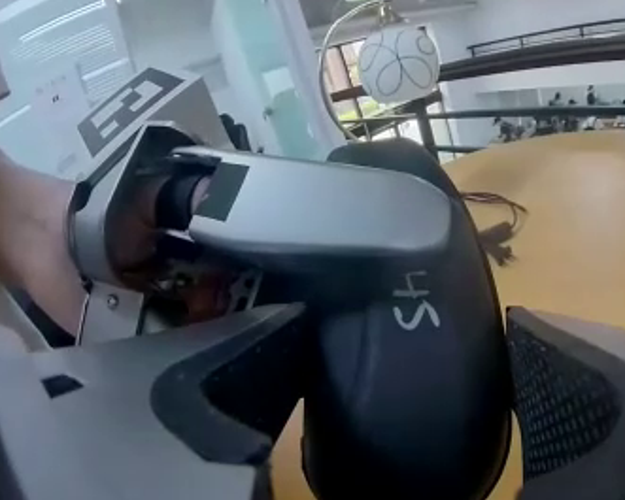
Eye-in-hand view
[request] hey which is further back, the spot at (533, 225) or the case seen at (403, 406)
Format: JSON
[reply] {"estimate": "spot at (533, 225)"}
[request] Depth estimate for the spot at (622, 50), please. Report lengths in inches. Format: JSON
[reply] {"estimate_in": 13.5}
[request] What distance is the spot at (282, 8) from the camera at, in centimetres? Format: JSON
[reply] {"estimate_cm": 140.6}
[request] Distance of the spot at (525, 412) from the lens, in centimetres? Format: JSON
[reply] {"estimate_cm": 6.7}
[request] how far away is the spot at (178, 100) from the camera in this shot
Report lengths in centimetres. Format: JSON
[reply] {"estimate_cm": 11.2}
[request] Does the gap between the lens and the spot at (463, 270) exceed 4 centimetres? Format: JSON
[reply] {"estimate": true}
